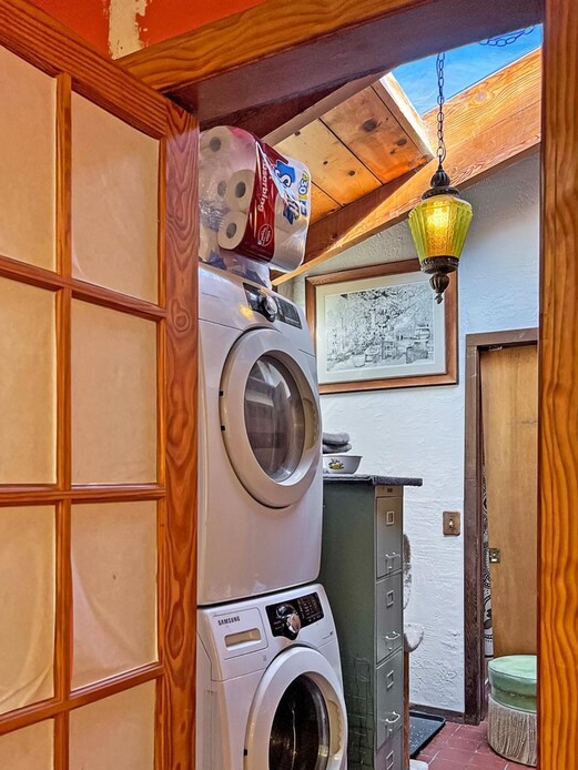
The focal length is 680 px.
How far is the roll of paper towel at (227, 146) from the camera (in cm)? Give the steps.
Edge pixels: (199, 144), (255, 143)
Physical span ≈ 15.4 cm
Span in the image = √((255 − 199)² + (144 − 143)²) = 56 px
Depth = focal length × physical span ÷ span in the image = 680 × 15.4 ÷ 56 = 187.0 cm
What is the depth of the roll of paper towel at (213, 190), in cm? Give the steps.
Edge pixels: (214, 168), (214, 207)
Physical span ≈ 10.8 cm
Span in the image = 207 − 168 = 39 px
Depth = focal length × physical span ÷ span in the image = 680 × 10.8 ÷ 39 = 188.3 cm
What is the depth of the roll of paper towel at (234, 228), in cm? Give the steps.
Edge pixels: (238, 211), (225, 250)
Physical span ≈ 11.3 cm
Span in the image = √((238 − 225)² + (250 − 211)²) = 41 px
Depth = focal length × physical span ÷ span in the image = 680 × 11.3 ÷ 41 = 187.4 cm
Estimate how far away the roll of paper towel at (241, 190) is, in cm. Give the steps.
Edge pixels: (240, 170), (240, 211)
Physical span ≈ 11.0 cm
Span in the image = 211 − 170 = 41 px
Depth = focal length × physical span ÷ span in the image = 680 × 11.0 ÷ 41 = 182.4 cm
